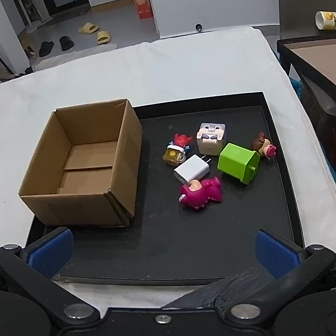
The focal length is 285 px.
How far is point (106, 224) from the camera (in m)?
0.408
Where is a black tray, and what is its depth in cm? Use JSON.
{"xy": [192, 245], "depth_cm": 38.0}
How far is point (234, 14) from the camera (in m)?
1.537
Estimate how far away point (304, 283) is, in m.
0.066
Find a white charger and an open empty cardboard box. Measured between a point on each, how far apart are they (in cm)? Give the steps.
White charger: pixel (191, 169), depth ≈ 44.0 cm
Open empty cardboard box: pixel (83, 165), depth ≈ 50.5 cm
Gap in the image plane ≈ 19.0 cm
Depth gap = 50.5 − 44.0 = 6.5 cm
Total distance = √(gap in the image plane² + depth gap²) = √(19.0² + 6.5²) = 20.1 cm
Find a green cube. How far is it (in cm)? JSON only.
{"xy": [238, 162], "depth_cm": 39.8}
